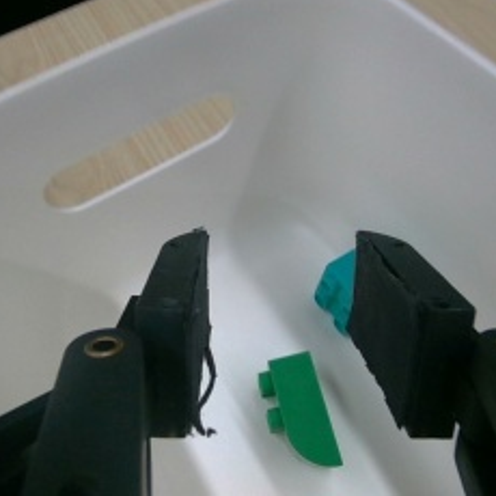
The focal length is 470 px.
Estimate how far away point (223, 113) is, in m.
0.33
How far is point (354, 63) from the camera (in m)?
0.17
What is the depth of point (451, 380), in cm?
7.3
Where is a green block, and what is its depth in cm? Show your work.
Pixel: (300, 417)
Edges: (280, 359), (310, 460)
Span in pixels = √((310 − 280)² + (460 − 359)²) = 105 px
Actual span ≈ 4.6 cm
Distance = focal length × actual span / span in pixels = 470 × 4.6 / 105 = 20.6 cm
